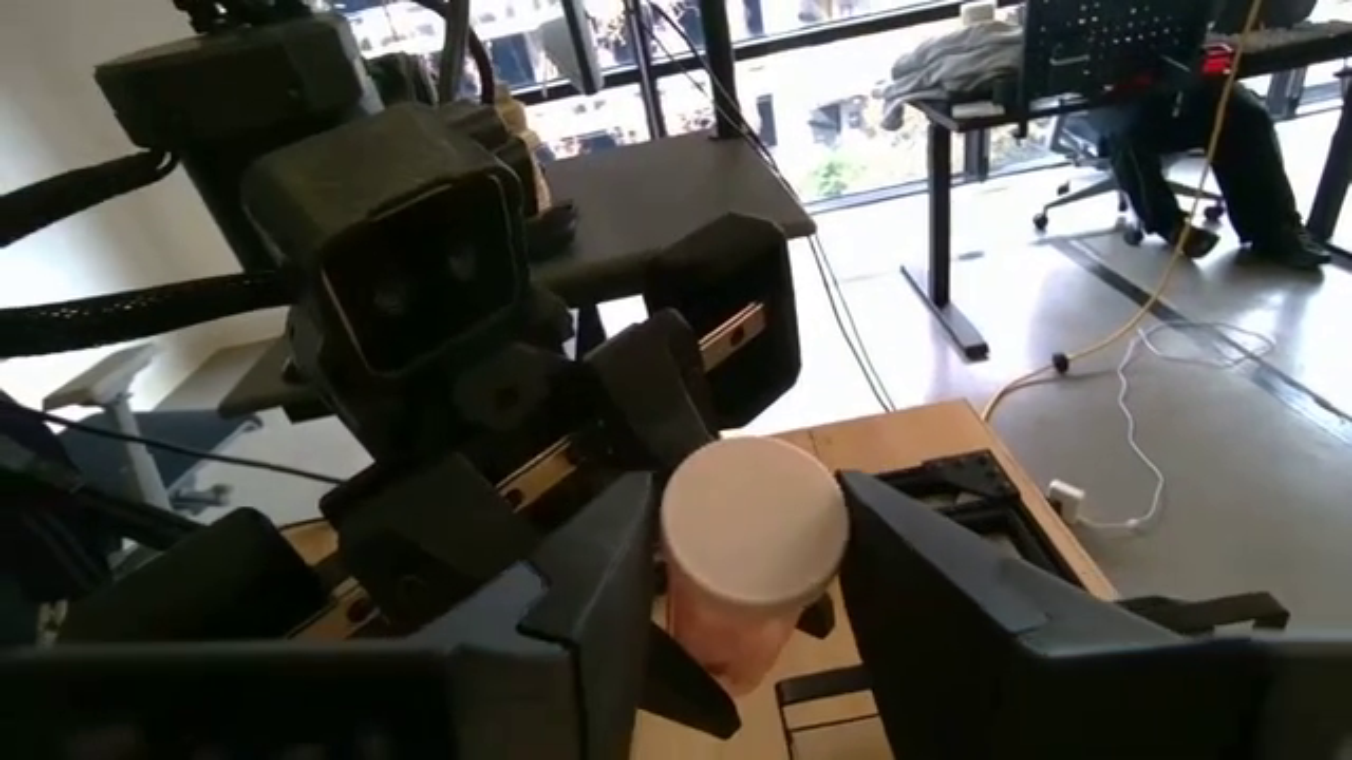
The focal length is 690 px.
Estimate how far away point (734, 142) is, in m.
1.160
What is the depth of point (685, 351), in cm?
16.5
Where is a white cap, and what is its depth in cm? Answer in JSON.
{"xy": [755, 539], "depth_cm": 9.3}
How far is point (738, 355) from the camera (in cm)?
18.8
